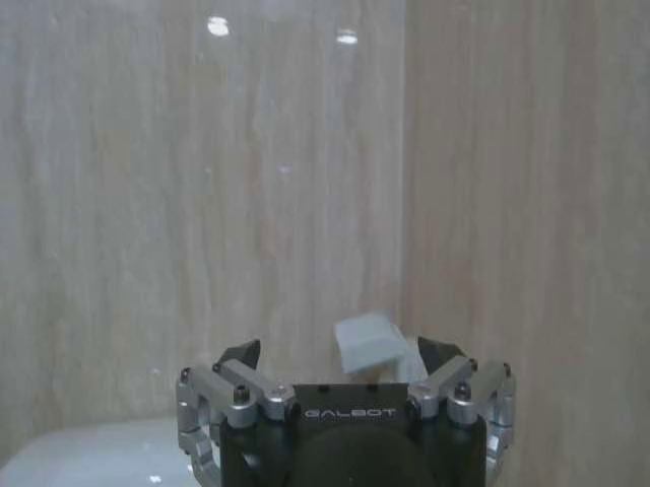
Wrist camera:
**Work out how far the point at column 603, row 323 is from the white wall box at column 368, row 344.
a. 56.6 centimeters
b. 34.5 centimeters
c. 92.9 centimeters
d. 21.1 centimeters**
b. 34.5 centimeters

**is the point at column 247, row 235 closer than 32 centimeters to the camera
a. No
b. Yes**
a. No

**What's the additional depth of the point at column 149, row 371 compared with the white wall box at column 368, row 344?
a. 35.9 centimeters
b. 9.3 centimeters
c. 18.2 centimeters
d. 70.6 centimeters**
b. 9.3 centimeters

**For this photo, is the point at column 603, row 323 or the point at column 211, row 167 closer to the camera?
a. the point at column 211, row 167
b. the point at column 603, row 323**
b. the point at column 603, row 323

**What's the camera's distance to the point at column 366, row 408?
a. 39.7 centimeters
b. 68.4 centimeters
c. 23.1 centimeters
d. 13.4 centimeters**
d. 13.4 centimeters

